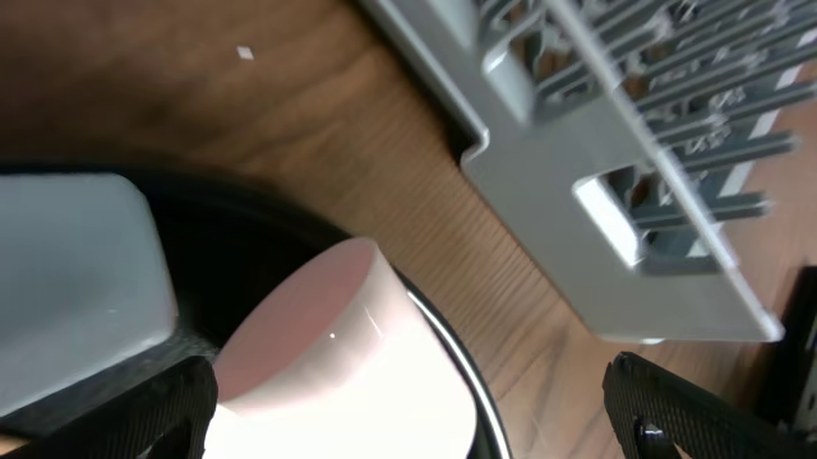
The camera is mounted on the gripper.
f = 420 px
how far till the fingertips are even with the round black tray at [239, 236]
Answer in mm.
88 mm
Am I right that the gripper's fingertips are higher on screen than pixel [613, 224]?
no
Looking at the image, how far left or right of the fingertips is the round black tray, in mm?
left by 73 mm
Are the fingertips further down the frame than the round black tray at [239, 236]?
yes
